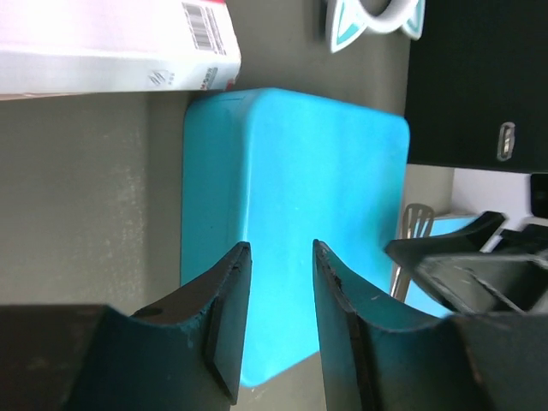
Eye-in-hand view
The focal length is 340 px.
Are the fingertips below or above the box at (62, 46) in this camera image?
below
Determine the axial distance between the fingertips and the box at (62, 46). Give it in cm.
5.6 cm
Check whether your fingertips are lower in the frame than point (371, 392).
no
